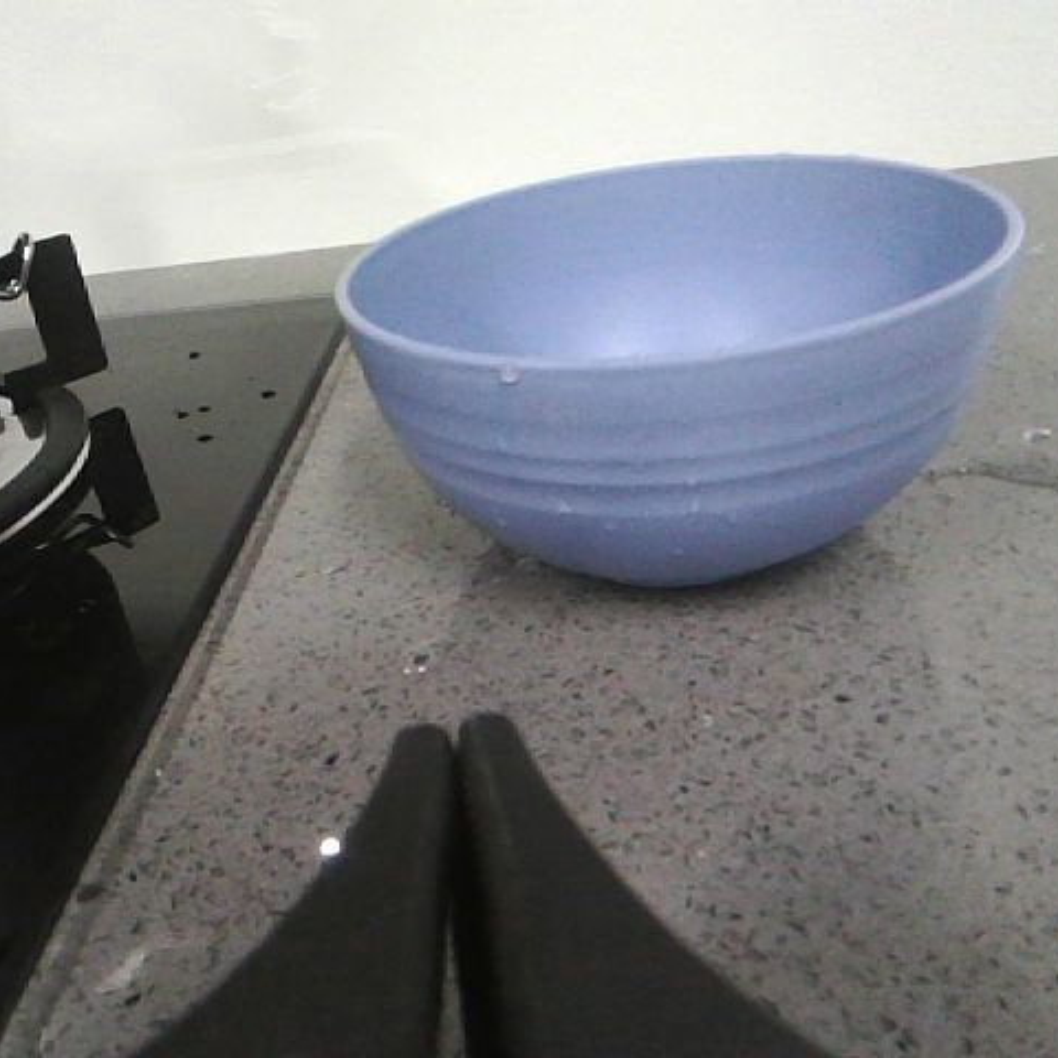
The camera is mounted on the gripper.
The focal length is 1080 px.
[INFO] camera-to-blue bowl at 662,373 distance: 185 mm.
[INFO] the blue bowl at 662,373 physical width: 122 mm.
